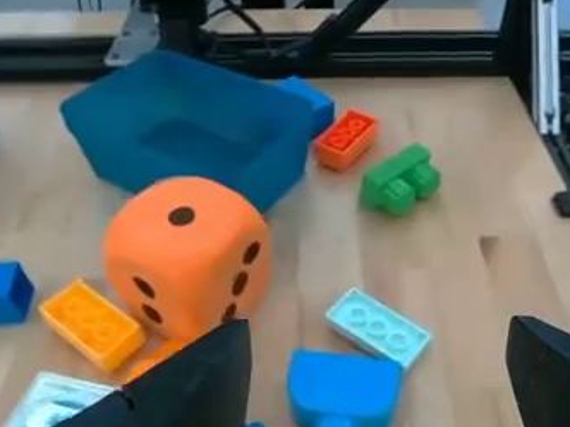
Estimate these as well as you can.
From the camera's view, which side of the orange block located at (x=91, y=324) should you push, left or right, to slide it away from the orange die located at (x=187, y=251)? right
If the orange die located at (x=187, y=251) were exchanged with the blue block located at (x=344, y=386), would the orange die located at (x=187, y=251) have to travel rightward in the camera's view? yes
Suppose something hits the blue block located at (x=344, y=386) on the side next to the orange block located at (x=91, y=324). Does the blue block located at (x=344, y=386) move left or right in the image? right
